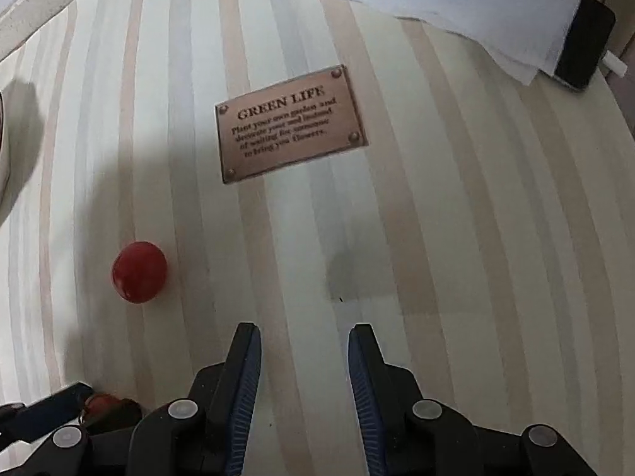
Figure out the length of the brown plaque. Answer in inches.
2.9 in

